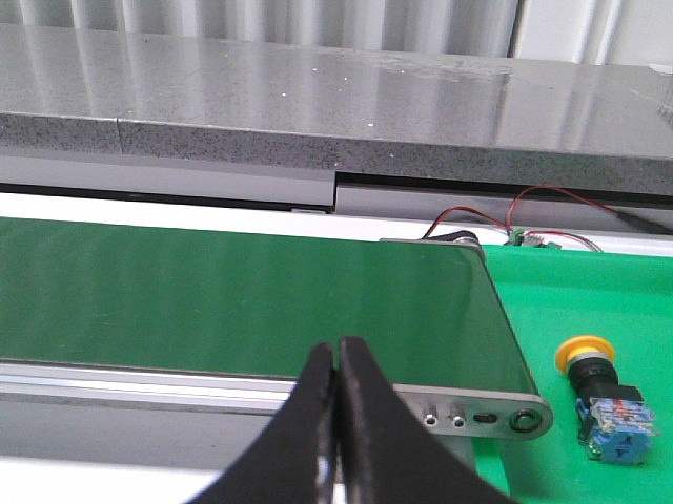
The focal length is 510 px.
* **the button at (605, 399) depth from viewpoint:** 29.5 centimetres
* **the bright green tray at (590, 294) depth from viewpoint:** 43.0 centimetres
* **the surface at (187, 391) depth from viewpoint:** 26.5 centimetres
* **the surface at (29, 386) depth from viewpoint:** 27.1 centimetres
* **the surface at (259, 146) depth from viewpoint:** 49.8 centimetres
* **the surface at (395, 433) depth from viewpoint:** 7.7 centimetres
